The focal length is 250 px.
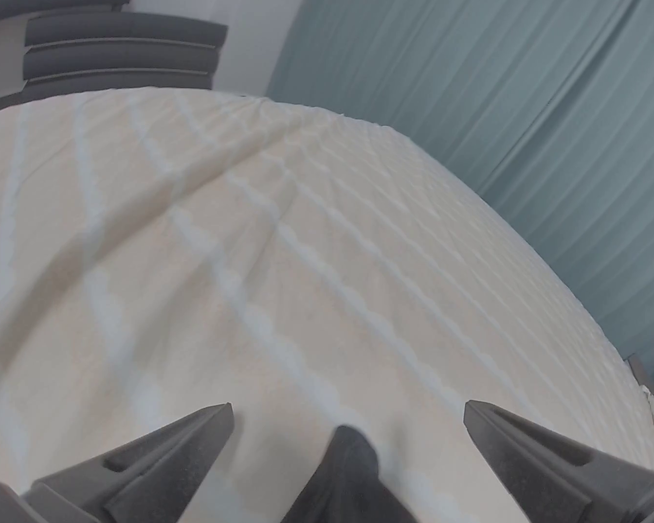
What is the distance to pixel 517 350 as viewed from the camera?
0.830 ft

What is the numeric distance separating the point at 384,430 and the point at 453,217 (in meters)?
0.459

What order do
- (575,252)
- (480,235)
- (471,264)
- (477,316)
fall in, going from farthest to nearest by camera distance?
1. (575,252)
2. (480,235)
3. (471,264)
4. (477,316)

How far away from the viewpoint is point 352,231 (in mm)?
268

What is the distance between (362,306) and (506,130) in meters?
1.265

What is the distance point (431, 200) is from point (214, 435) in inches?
20.39

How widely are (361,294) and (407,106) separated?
4.545ft

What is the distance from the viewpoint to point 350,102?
1.419 meters

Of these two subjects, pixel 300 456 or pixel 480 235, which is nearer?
pixel 300 456

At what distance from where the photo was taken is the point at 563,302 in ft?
1.718

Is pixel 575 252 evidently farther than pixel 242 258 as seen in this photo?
Yes

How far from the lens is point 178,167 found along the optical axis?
0.201 meters

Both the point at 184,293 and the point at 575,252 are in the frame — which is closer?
the point at 184,293

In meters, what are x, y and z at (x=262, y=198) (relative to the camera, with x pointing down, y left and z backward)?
(-0.062, 0.063, -0.243)

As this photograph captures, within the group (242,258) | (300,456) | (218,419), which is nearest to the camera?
(218,419)

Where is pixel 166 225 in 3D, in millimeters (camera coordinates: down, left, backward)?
(-28, 118, -171)

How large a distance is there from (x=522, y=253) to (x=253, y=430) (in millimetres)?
794

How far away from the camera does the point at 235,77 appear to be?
1561mm

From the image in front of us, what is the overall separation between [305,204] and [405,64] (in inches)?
54.87

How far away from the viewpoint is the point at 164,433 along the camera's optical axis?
2.35 inches

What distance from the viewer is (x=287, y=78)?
164.9cm

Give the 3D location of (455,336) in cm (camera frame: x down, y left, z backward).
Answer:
(7.2, -12.4, -21.9)

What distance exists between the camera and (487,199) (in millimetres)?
1094
